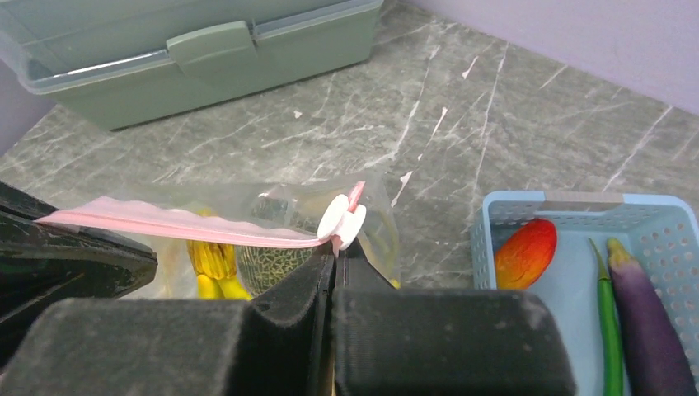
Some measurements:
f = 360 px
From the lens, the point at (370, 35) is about 48.2 centimetres away.
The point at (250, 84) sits 49.1 centimetres from the camera.
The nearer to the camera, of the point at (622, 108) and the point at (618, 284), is the point at (618, 284).
